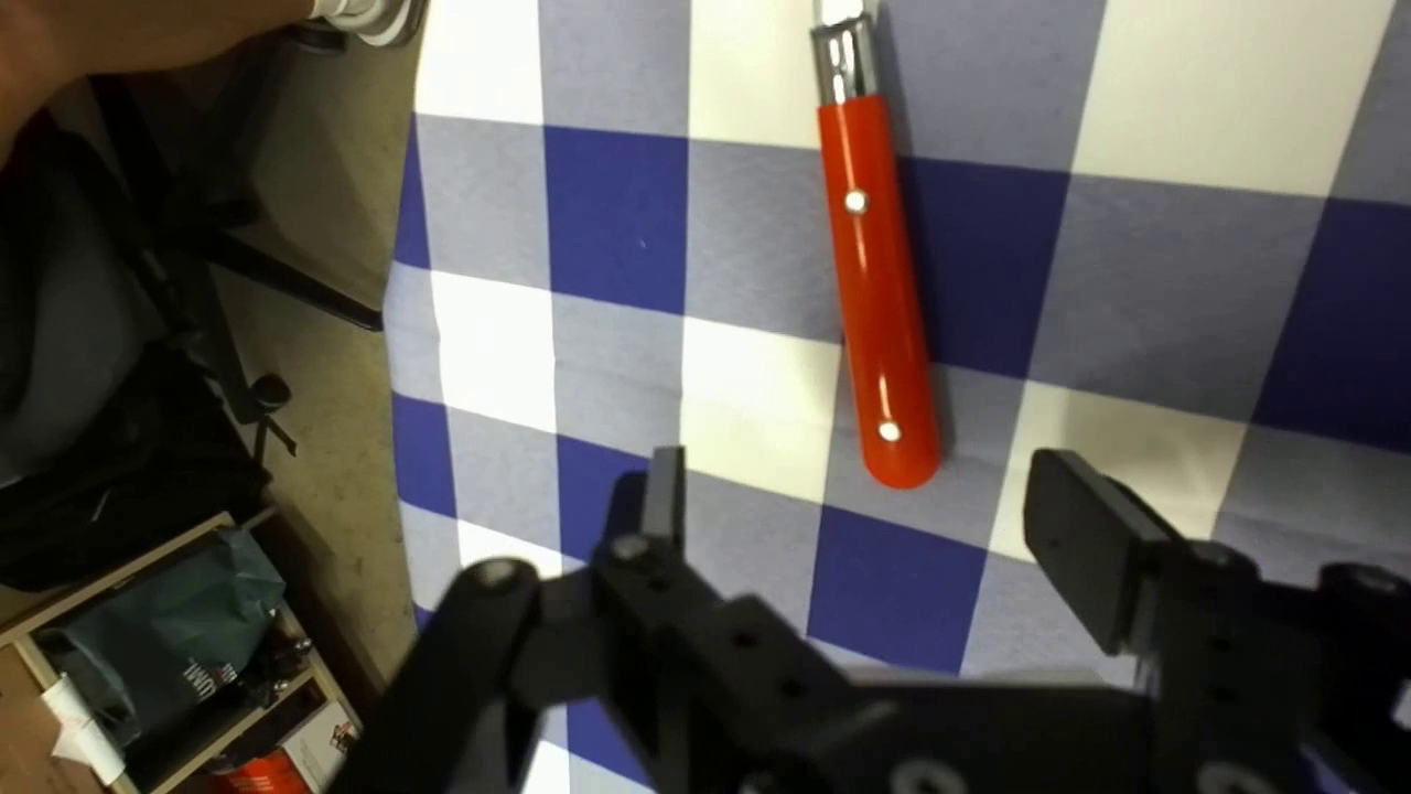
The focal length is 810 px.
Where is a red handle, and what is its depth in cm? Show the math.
Pixel: (882, 298)
Edges: (850, 101), (906, 487)
Span in pixels = √((906 - 850)² + (487 - 101)²) = 390 px
Real span ≈ 8.4 cm
Depth = focal length × real span / span in pixels = 810 × 8.4 / 390 = 17.4 cm
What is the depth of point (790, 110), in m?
0.175
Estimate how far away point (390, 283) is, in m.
0.248
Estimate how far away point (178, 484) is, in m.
1.470
